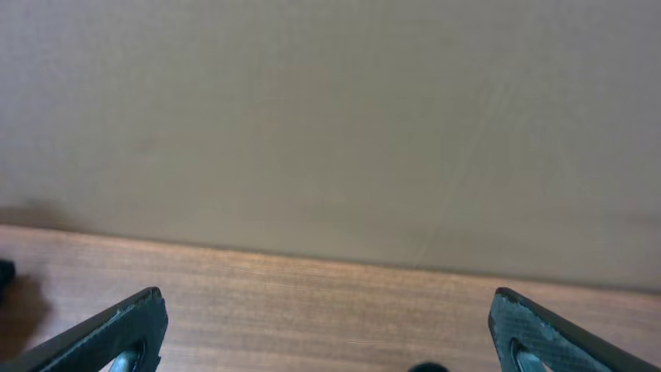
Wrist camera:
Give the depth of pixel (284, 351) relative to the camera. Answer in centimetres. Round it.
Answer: Its depth is about 26 centimetres.
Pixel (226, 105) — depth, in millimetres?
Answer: Pixel (226, 105) sits about 236 millimetres away.
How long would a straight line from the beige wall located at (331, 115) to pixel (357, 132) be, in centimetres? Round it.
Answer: Straight line: 2 centimetres.
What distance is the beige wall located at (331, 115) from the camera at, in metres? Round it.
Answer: The depth is 0.23 metres.
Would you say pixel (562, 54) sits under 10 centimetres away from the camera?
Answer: No
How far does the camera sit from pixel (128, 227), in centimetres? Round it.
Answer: 33 centimetres from the camera.
